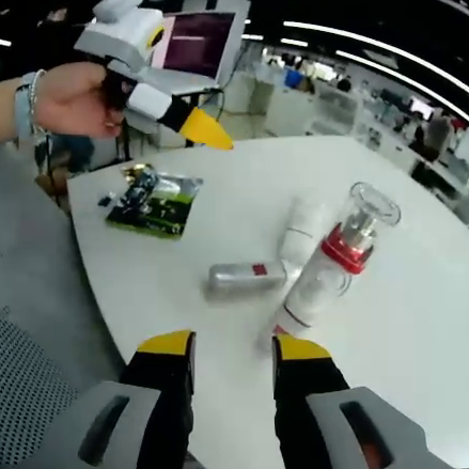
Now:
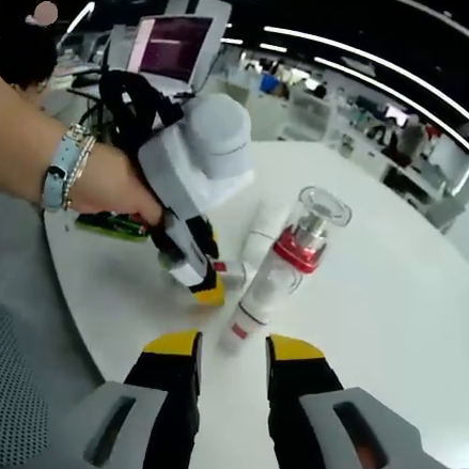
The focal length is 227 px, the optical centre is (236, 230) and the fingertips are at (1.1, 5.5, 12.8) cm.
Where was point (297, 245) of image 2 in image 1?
[345, 244]
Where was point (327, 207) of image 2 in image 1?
[375, 205]
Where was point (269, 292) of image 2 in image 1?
[317, 293]
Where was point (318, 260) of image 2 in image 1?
[367, 260]
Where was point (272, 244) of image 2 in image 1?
[320, 242]
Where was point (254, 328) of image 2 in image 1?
[298, 330]
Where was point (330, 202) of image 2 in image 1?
[379, 200]
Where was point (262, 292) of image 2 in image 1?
[309, 293]
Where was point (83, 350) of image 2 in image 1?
[113, 348]
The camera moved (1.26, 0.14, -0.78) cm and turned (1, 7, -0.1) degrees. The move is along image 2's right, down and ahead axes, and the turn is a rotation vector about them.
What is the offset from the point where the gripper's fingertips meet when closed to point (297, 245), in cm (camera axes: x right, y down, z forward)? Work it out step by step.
Same point in image 1: (345, 244)
Lens distortion: too large to triangulate
Depth ≈ 15.5 cm
Right of the camera = (x − centre x) × depth / focal length = (297 − 236) × 15.5 / 227 = 4.2 cm
Down from the camera = (y − centre y) × depth / focal length = (245 − 230) × 15.5 / 227 = 1.0 cm
Offset = (right, down, depth) − fingertips = (4.2, 1.0, 15.5) − (1.1, 5.5, 12.8) = (3.1, -4.5, 2.7) cm
If I closed now, would that point be between the fingertips? no
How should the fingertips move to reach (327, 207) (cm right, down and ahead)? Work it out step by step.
Same point in image 1: (375, 205)
Lens distortion: too large to triangulate
Depth ≈ 14.1 cm
Right of the camera ≈ 6.0 cm
Down from the camera ≈ -1.5 cm
Offset = (right, down, depth) − fingertips = (6.0, -1.5, 14.1) − (1.1, 5.5, 12.8) = (4.9, -7.0, 1.3) cm
If I closed now, would that point be between the fingertips? no
